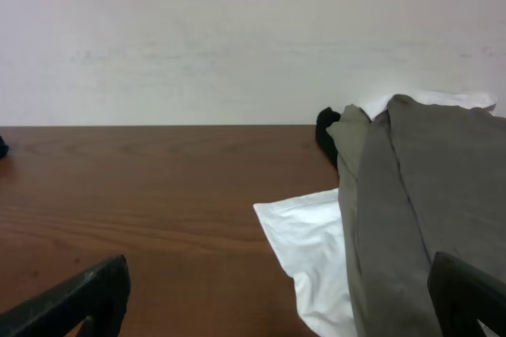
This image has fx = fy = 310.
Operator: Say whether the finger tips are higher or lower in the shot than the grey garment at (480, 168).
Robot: Lower
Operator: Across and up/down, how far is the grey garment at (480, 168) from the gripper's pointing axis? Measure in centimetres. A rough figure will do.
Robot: Right 25 centimetres; down 9 centimetres
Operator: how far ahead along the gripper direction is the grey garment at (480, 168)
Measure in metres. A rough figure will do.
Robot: 0.27 metres
